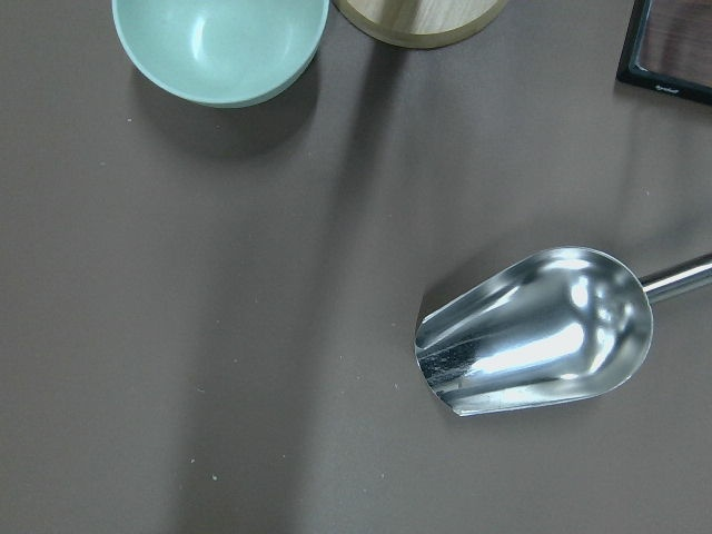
What is the distance between the camera and the surface at (x=180, y=445) in centimetres? Number only.
36.7
How far off is the surface at (x=309, y=293) from the surface at (x=135, y=515) in centimetres? Number only.
20.2
what is distance of the surface at (x=135, y=515) to the camera
Measure in centimetres. Number only.
36.6
What's the z-distance of the surface at (x=670, y=413) from the camera in centimetres? Number only.
36.3
